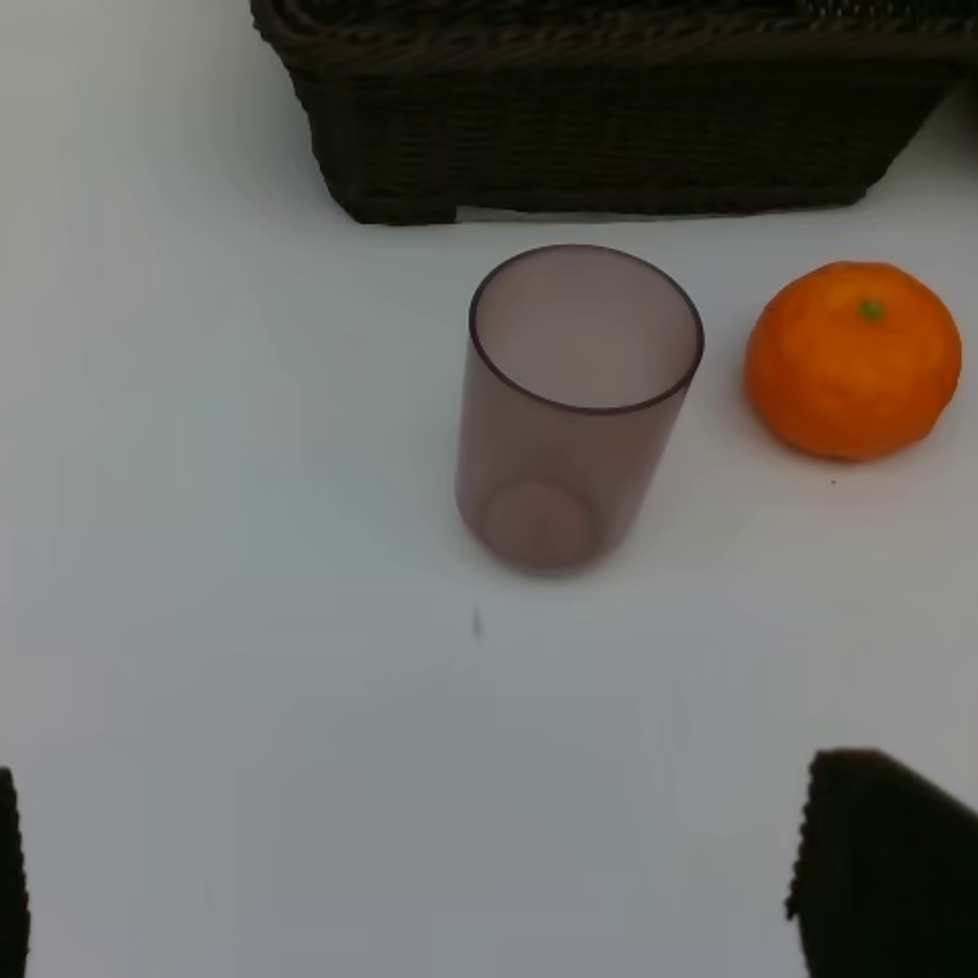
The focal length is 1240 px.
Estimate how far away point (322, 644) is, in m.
0.416
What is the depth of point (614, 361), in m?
0.392
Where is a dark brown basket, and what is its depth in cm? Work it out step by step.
Pixel: (610, 143)
Endpoints: (306, 113), (932, 113)
Size in the image = 932 - 306 = 626 px
True size ≈ 24.0 cm
Depth = focal length · true size / size in the image = 1240 · 24.0 / 626 = 47.5 cm
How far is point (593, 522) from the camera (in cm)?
40.2
